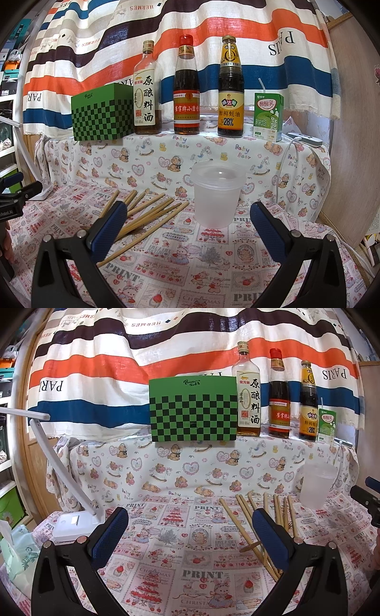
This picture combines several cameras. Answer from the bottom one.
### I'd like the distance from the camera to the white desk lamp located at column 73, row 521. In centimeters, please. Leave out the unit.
21.4

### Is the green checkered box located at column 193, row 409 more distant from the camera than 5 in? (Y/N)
Y

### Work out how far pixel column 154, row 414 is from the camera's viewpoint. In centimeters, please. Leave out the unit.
27.0

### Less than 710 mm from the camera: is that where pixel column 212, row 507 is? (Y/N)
Y

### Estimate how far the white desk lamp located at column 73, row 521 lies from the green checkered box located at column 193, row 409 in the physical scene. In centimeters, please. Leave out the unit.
33.5

